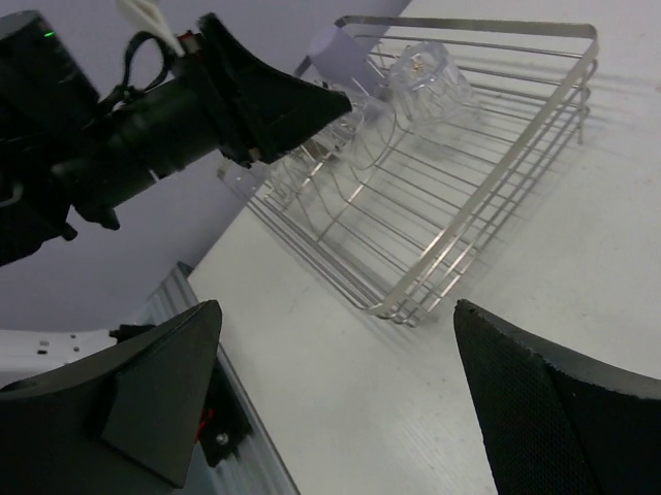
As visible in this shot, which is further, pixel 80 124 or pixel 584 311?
pixel 584 311

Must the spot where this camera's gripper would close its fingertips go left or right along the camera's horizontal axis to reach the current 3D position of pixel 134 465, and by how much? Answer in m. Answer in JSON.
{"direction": "left", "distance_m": 0.043}

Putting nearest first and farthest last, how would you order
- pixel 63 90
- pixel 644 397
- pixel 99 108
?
pixel 644 397 < pixel 63 90 < pixel 99 108

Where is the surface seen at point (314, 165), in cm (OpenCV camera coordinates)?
(-3.8, -13.7, 62.9)

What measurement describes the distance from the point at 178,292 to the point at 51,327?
0.228m

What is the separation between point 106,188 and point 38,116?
59mm

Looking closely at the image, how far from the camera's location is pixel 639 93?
39.1 cm

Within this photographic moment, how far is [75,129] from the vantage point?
24.6 centimetres

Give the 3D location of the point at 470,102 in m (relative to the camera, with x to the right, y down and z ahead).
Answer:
(0.148, -0.170, 0.454)

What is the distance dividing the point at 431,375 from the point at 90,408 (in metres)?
0.352

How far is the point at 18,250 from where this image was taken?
27.9cm

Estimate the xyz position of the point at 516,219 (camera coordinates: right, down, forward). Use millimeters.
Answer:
(179, -35, 407)

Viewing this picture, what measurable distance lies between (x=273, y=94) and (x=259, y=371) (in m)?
0.357

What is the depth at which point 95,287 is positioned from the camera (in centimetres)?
70.8

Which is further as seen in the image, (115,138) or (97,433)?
(115,138)

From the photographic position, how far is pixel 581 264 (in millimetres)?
352

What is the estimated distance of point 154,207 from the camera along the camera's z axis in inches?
27.27

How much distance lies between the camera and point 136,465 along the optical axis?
0.289ft

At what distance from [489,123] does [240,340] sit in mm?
431

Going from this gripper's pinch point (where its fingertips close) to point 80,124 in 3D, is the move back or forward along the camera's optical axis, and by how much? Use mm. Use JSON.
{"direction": "forward", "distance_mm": 96}

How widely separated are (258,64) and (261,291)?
369 mm

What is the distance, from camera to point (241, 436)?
0.475 metres

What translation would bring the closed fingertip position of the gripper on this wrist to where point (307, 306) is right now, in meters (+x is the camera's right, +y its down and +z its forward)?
(-0.039, 0.050, 0.372)

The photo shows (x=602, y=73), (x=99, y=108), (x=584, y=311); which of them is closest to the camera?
(x=99, y=108)

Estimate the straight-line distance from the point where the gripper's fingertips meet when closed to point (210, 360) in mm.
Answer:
47

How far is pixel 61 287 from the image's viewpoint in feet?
2.222
